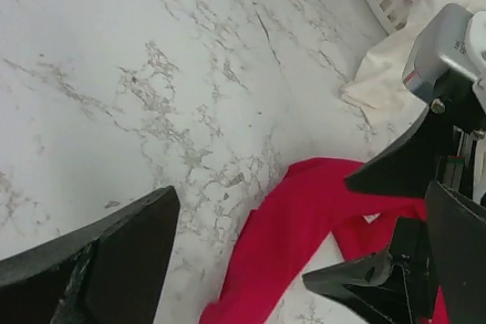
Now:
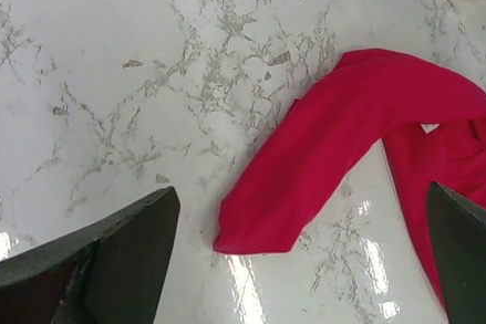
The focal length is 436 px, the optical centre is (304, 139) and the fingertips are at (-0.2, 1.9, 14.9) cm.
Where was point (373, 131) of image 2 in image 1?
[324, 226]
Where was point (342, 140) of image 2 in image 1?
[295, 240]
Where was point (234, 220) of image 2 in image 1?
[212, 319]
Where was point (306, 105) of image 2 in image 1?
[261, 213]
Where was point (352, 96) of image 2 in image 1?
[299, 202]
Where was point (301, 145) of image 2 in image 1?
[259, 250]
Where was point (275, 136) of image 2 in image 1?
[236, 246]
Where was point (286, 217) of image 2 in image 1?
[256, 310]
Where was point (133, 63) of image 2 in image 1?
[112, 204]
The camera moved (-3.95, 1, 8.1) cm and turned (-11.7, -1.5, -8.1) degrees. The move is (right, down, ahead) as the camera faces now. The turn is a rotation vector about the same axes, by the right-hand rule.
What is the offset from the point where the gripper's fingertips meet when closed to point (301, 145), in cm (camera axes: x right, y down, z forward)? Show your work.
In image 1: (259, 250)
Lens distortion: small
Without the rotation = (259, 250) rotated by (11.7, 1.5, 8.1) degrees = (263, 152)
Parallax in x = 263 − 301 = -38 px
Pixels from centre = 263 − 304 = -41 px
Depth = (focal length × move right − pixels from centre × move ahead) / parallax = (436 × (-3.95) − (-41) × 8.1) / (-38) = (-1722.2 − (-332.1)) / (-38) = -1390.1 / (-38) = 36.6 cm
Right of the camera = (x − centre x) × depth / focal length = (301 − 304) × 36.6 / 436 = -0.3 cm
Down from the camera = (y − centre y) × depth / focal length = (145 − 139) × 36.6 / 436 = 0.5 cm
From the fingertips = (right, down, depth) − fingertips = (-0.3, 0.5, 36.6) − (-0.2, 1.9, 14.9) = (-0.1, -1.4, 21.7) cm
If I closed now, would that point be between the fingertips? no
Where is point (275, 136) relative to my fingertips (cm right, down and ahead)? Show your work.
In image 1: (236, 246)
Lens distortion: small
Without the rotation = (236, 246) rotated by (11.7, 1.5, 8.1) degrees = (241, 146)
Parallax in x = 241 − 275 = -34 px
Pixels from centre = 241 − 304 = -63 px
Depth = (focal length × move right − pixels from centre × move ahead) / parallax = (436 × (-3.95) − (-63) × 8.1) / (-34) = (-1722.2 − (-510.3)) / (-34) = -1211.9 / (-34) = 35.6 cm
Right of the camera = (x − centre x) × depth / focal length = (275 − 304) × 35.6 / 436 = -2.4 cm
Down from the camera = (y − centre y) × depth / focal length = (136 − 139) × 35.6 / 436 = -0.2 cm
From the fingertips = (right, down, depth) − fingertips = (-2.4, -0.2, 35.6) − (-0.2, 1.9, 14.9) = (-2.2, -2.1, 20.7) cm
If I closed now, would that point be between the fingertips? no
